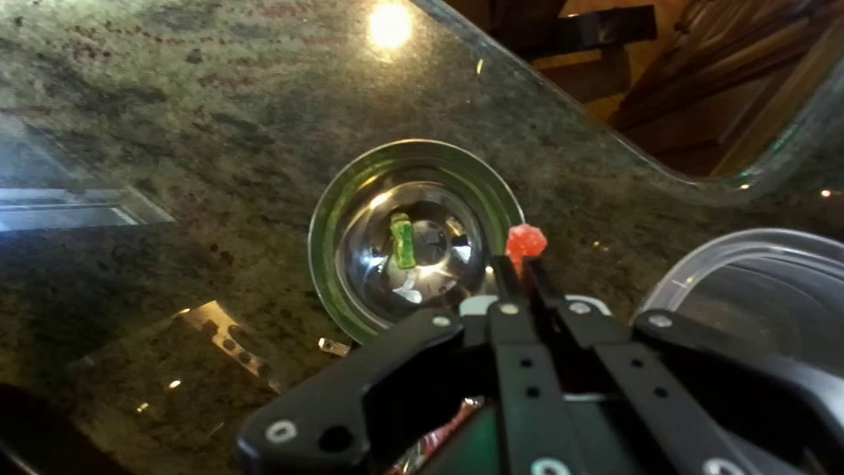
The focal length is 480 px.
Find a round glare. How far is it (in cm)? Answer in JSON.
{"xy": [390, 26], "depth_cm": 31.5}
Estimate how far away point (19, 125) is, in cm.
33.7
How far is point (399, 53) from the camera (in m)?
0.32
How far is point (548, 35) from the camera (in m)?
1.07
